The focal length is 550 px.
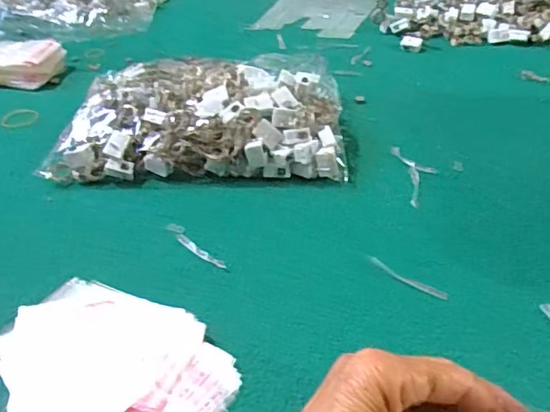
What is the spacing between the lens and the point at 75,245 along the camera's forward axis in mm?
489

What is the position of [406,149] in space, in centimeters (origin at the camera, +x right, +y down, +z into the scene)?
(14.1, -6.1, 58.3)

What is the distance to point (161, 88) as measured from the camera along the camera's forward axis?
57.6 cm

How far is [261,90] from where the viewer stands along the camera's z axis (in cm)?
57.2

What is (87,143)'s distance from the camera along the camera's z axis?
550mm

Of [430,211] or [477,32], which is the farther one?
[477,32]

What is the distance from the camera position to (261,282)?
43.4 cm

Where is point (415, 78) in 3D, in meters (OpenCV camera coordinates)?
(0.186, -0.168, 0.724)

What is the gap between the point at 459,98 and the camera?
67.6 centimetres

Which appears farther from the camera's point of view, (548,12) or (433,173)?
(548,12)

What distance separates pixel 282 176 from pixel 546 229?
9.55 inches

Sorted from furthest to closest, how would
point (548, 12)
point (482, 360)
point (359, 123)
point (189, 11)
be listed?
point (189, 11)
point (548, 12)
point (359, 123)
point (482, 360)

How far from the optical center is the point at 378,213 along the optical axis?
497 mm

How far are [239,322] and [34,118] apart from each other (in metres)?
0.419

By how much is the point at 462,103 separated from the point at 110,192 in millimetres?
427

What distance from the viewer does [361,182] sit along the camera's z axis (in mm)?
535

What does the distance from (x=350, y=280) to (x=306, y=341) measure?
6.8cm

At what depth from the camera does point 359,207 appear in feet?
1.652

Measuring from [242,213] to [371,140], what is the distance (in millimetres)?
187

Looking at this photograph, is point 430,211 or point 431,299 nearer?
point 431,299

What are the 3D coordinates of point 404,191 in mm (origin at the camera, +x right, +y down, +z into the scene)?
(123, -13, 518)

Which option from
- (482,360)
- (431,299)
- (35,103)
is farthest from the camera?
(35,103)

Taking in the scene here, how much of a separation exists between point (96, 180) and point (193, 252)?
0.521 feet
